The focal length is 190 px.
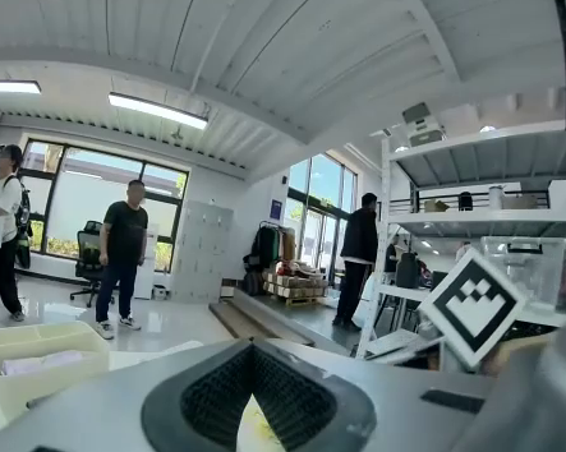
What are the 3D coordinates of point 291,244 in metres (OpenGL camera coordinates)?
(0.202, -0.404, -4.247)

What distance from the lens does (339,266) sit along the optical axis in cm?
611.7

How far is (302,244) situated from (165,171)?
151.59 inches

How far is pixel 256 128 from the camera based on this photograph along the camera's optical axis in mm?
2746

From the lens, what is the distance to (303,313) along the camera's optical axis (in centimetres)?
263.2

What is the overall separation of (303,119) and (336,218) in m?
4.24

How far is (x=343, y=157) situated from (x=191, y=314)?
6.38 m

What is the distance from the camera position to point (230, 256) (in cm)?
383.7

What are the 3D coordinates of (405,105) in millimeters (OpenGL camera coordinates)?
(1243, 1199, -1665)

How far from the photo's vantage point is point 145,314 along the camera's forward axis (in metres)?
1.94

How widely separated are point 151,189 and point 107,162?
1036 mm

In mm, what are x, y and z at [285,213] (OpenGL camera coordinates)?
(71, 320, -5063)

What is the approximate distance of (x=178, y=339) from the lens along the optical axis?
1639 mm

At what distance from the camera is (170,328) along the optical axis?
1812mm

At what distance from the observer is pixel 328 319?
249.8 cm

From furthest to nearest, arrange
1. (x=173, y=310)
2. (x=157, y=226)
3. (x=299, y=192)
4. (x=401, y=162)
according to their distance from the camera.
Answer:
(x=299, y=192)
(x=157, y=226)
(x=173, y=310)
(x=401, y=162)

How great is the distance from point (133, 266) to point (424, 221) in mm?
2454

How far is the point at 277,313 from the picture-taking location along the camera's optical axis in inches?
97.59

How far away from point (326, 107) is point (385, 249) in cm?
187.5

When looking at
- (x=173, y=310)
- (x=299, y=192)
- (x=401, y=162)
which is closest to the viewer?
(x=401, y=162)

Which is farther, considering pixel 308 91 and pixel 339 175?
pixel 339 175

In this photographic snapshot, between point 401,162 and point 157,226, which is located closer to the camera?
point 401,162

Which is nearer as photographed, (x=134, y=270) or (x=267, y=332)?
(x=134, y=270)
